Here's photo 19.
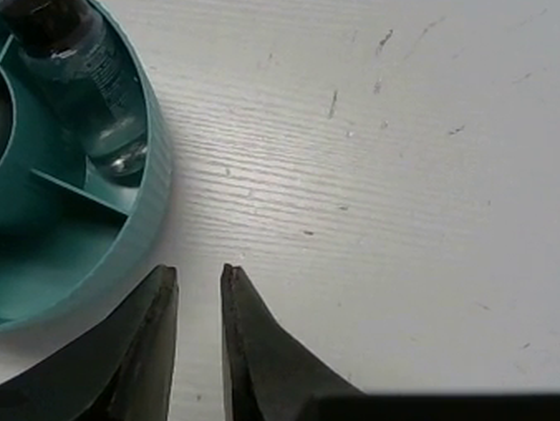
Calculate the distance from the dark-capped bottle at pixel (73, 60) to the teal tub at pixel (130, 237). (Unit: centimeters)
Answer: 7.1 cm
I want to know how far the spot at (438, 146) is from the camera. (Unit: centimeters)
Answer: 34.1 cm
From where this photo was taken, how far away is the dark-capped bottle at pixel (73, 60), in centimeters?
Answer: 23.6 cm
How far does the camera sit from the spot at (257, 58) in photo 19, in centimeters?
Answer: 34.3 cm
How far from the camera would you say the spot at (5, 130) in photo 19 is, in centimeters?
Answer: 22.8 cm
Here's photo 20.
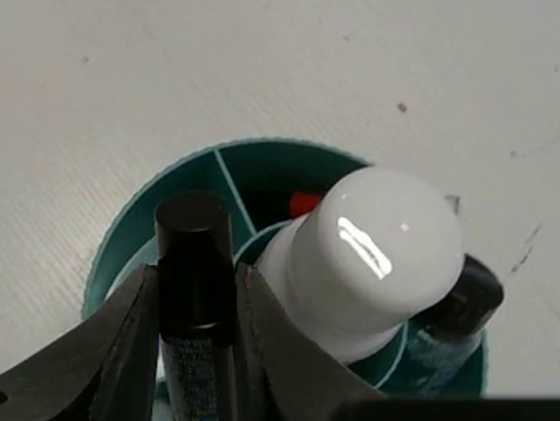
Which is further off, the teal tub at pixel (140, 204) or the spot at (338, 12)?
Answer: The spot at (338, 12)
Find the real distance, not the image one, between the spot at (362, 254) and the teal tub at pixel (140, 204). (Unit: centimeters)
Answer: 11.7 cm
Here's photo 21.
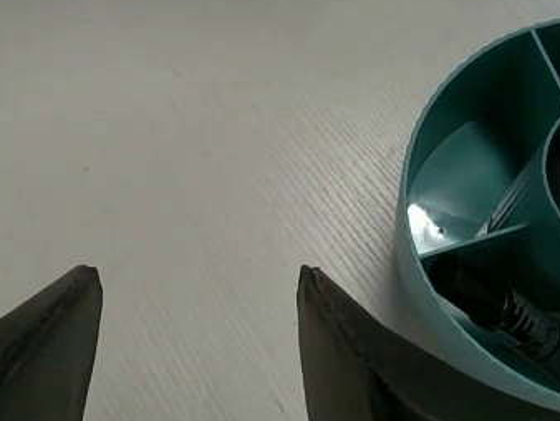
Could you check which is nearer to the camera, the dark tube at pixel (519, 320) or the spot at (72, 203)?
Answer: The dark tube at pixel (519, 320)
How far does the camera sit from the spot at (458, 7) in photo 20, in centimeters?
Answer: 43.9 cm
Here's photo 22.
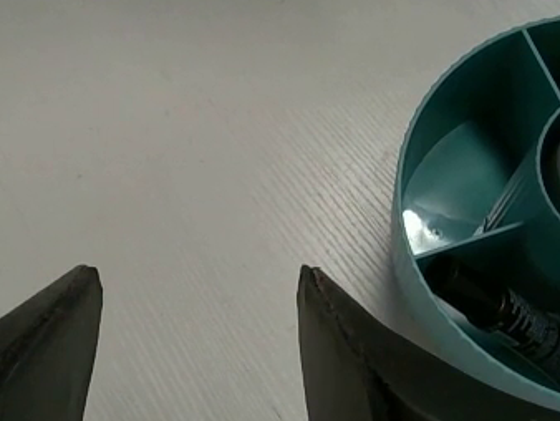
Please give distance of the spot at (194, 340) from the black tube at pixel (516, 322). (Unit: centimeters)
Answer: 15.9 cm
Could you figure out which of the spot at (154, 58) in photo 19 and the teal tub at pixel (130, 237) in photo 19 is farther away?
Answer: The spot at (154, 58) in photo 19
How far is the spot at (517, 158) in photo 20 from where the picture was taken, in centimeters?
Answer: 40.5 cm
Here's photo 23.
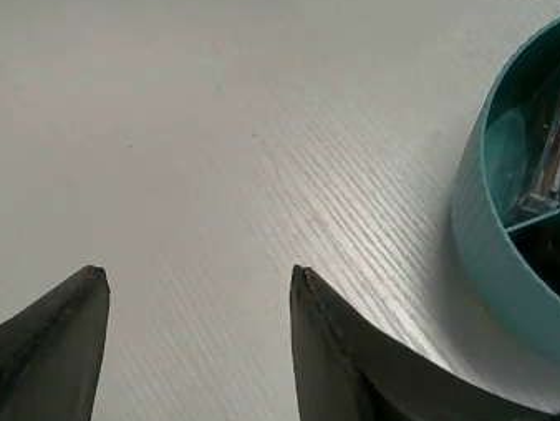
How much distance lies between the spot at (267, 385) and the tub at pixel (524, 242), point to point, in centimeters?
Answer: 14.1 cm
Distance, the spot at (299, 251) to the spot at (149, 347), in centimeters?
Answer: 9.2 cm
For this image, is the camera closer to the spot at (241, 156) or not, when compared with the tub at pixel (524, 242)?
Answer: No
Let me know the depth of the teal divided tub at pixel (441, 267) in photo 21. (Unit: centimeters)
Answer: 24.5 cm
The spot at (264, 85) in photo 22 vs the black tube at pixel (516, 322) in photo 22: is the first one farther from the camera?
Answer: Yes
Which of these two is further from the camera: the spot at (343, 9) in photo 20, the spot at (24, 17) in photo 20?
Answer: The spot at (343, 9) in photo 20
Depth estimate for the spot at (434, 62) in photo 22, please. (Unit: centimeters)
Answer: 36.5 cm
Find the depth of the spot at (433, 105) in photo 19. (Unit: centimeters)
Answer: 34.4 cm
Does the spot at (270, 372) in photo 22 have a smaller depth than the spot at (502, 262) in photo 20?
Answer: Yes
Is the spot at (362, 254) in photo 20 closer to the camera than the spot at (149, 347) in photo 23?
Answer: Yes
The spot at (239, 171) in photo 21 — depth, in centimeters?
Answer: 35.8 cm
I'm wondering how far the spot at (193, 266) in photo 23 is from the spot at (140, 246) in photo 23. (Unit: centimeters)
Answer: 3.2 cm
